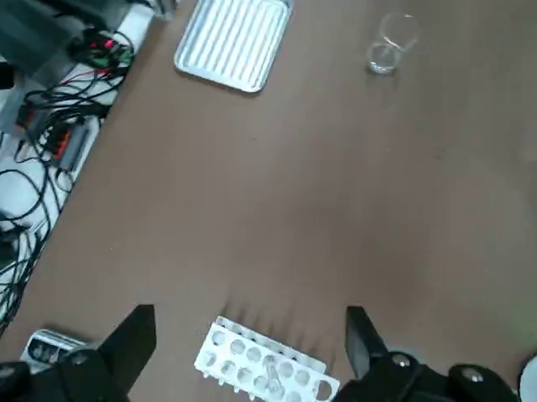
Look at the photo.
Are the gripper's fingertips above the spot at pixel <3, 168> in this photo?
No.

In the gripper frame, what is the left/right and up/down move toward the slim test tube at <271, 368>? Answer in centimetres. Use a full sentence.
In the gripper's own frame, pointing the fingers straight at the slim test tube at <271, 368> calls for a shift of 0.5 centimetres to the right and 24.7 centimetres down.

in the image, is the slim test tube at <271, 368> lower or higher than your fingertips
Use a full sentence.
In the image, the slim test tube at <271, 368> appears lower than the fingertips.

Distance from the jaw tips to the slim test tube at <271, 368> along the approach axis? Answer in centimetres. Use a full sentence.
Counting only the direction the gripper points, the slim test tube at <271, 368> is ahead of the jaw tips by 32.1 centimetres.

